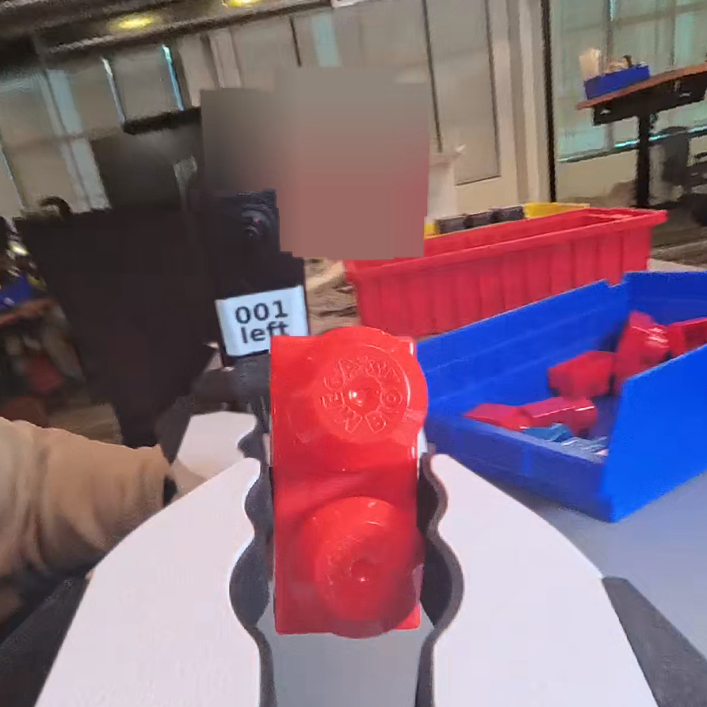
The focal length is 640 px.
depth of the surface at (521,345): 0.610 metres
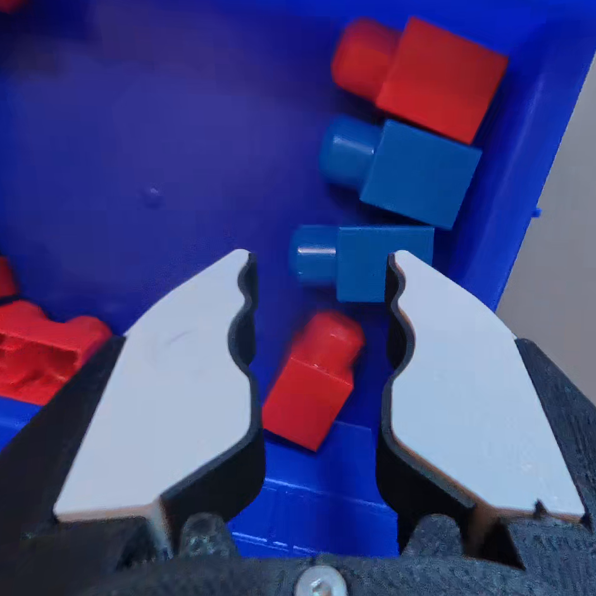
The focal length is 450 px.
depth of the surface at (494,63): 0.149 metres
